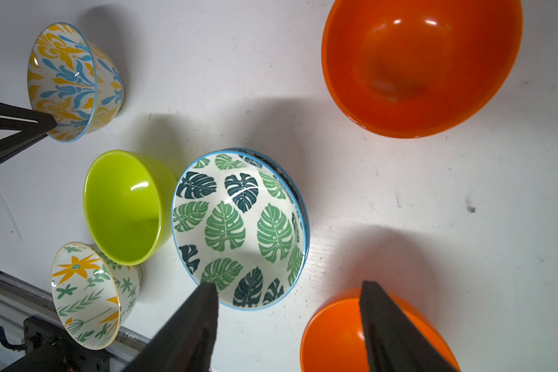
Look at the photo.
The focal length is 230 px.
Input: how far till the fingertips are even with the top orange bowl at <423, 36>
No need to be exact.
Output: Counting only the direction the gripper points, the top orange bowl at <423, 36> is ahead of the jaw tips by 14 centimeters.
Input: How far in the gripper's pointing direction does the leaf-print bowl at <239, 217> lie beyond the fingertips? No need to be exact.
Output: The axial distance from the jaws to the leaf-print bowl at <239, 217> is 12 centimeters.
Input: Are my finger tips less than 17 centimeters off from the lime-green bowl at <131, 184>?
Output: no
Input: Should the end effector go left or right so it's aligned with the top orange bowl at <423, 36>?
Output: To reach the top orange bowl at <423, 36>, the hand has to go right.
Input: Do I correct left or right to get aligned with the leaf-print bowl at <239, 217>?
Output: Aligning the TCP with the leaf-print bowl at <239, 217> requires a shift to the left.
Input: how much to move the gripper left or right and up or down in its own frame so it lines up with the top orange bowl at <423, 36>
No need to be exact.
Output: The in-plane displacement from the gripper axis to the top orange bowl at <423, 36> amounts to 10 centimeters right and 9 centimeters up.
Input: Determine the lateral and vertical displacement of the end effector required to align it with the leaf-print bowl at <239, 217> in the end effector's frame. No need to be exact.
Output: The sideways and vertical offset from the gripper's axis to the leaf-print bowl at <239, 217> is 5 centimeters left and 6 centimeters down.
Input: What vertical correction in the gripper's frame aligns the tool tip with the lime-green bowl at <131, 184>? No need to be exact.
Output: In the gripper's frame, the vertical correction needed to align with the lime-green bowl at <131, 184> is 6 centimeters down.
